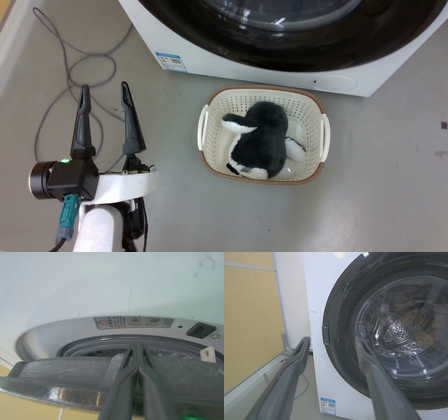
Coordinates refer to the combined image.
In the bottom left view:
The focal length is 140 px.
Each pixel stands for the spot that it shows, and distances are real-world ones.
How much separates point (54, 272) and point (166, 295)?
0.07m

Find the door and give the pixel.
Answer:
[65, 375]

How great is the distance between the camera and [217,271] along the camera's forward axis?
2.51 inches

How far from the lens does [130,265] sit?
0.235ft

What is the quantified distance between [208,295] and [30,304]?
0.12m

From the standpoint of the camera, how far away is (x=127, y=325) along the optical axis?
5.98 inches

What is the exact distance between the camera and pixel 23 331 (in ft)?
0.54

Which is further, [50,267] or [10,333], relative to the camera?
[10,333]

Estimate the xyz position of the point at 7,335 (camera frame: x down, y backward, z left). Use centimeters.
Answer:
(0.0, -18.6, 12.0)

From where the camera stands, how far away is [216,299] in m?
0.08

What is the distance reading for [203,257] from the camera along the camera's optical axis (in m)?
0.06

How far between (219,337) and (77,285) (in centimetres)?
14.8

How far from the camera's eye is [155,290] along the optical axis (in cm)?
8.2

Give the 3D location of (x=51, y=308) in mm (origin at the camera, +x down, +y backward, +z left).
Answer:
(-21, -118, 45)

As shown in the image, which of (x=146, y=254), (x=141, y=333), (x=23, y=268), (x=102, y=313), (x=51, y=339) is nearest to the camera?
(x=146, y=254)

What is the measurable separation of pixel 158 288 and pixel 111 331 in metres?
0.10

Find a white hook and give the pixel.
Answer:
[208,354]

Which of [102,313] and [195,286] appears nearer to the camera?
[195,286]

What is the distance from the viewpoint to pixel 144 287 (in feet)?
0.27
